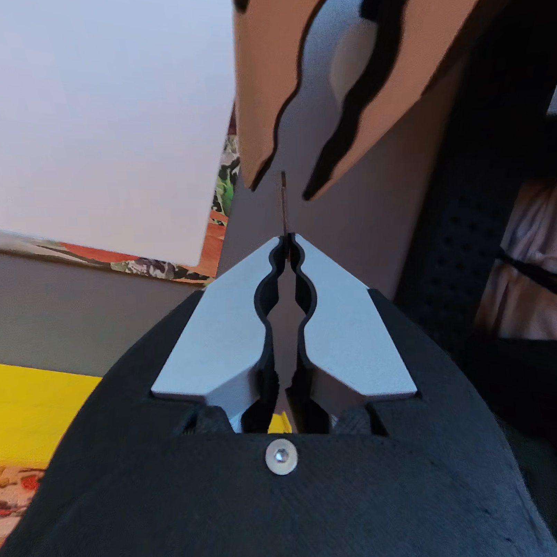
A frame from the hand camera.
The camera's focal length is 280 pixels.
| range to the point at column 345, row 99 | 4.4 in. |
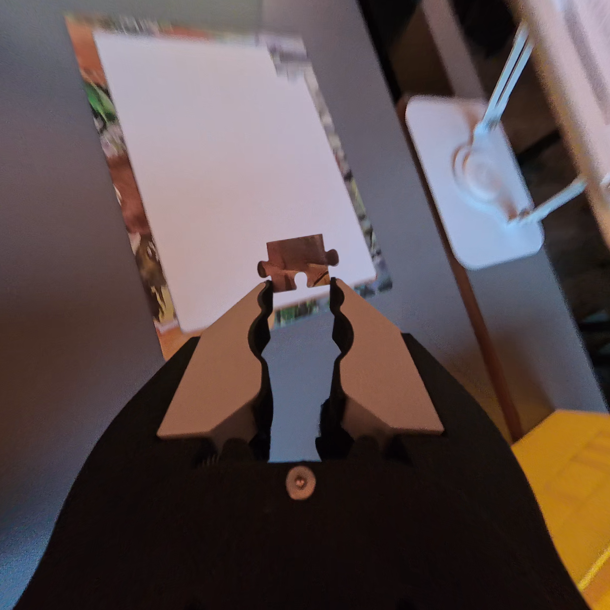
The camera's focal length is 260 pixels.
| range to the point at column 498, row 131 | 14.1 in. |
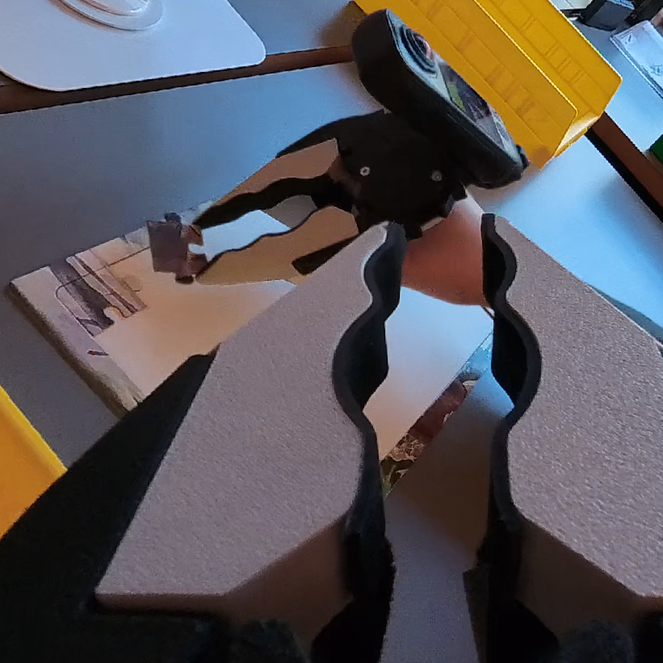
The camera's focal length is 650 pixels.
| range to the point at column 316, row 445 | 3.3 in. |
